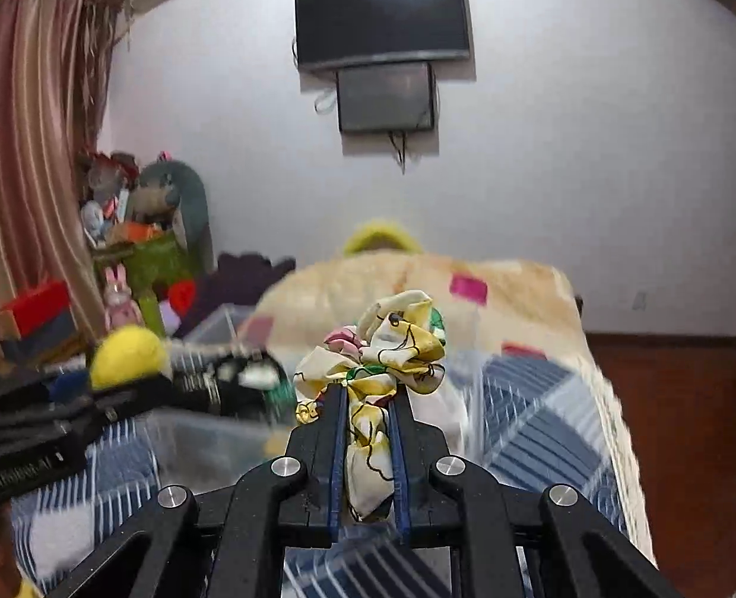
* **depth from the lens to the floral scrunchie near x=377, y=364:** 12.5cm.
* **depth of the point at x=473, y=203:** 147.2cm.
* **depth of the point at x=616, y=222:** 133.6cm.
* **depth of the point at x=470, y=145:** 138.0cm.
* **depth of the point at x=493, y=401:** 27.7cm.
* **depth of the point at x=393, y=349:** 12.5cm.
